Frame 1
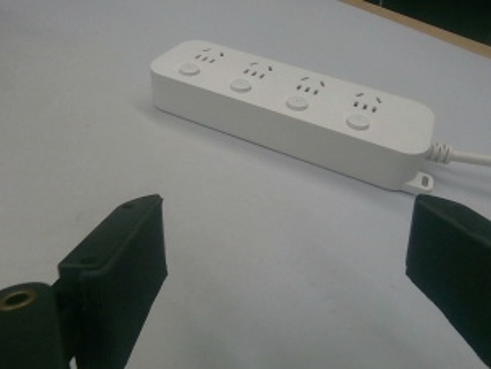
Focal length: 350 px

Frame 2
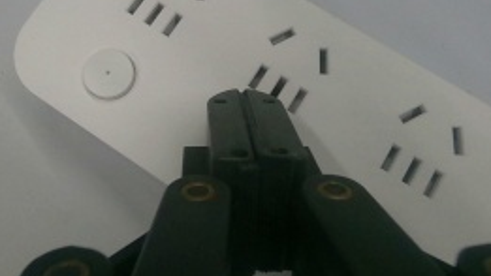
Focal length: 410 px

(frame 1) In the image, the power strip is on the right.
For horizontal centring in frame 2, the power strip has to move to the right.
